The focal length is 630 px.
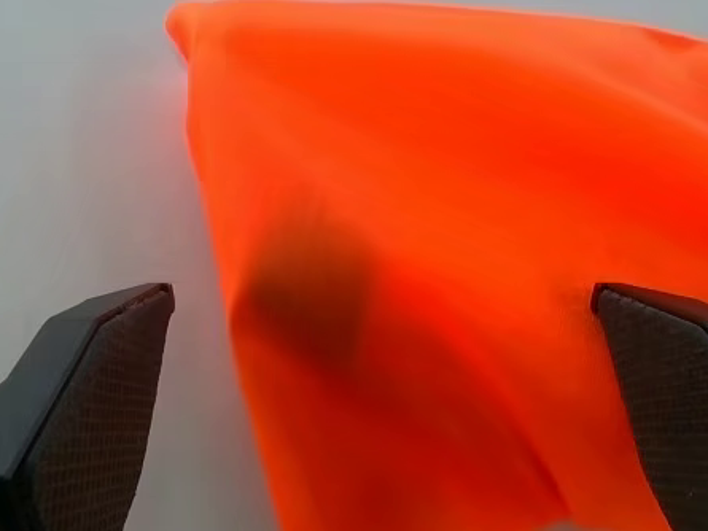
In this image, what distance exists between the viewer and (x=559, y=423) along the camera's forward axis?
0.330ft

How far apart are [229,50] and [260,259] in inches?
1.80

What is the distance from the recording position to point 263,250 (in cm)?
10.3

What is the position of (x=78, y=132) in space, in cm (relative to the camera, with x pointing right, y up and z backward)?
(-6.6, 3.2, -14.6)

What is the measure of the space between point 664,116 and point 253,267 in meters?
0.09

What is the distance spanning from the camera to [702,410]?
0.08m

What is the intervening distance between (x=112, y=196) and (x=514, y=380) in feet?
0.31

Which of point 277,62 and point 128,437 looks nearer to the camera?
point 128,437

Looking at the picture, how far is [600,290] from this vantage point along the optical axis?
101 mm

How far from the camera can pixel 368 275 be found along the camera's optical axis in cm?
10.2

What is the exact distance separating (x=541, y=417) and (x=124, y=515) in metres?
0.06

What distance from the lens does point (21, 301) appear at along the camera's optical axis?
12.1 cm

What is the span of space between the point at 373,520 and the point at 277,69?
0.08 meters

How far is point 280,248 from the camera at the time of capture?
0.337ft

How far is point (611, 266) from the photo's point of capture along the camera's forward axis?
0.11 metres

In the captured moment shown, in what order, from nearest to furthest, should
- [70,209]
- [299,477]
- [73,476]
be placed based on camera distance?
1. [73,476]
2. [299,477]
3. [70,209]

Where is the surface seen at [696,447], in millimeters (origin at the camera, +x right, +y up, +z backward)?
(41, -22, -77)

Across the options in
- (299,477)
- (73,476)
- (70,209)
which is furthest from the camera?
(70,209)

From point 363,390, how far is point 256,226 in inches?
1.26

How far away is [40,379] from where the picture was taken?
6.5 centimetres

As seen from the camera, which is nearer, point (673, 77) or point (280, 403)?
point (280, 403)

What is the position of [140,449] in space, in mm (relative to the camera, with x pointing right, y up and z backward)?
(-30, -26, -86)

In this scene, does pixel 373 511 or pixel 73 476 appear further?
pixel 373 511
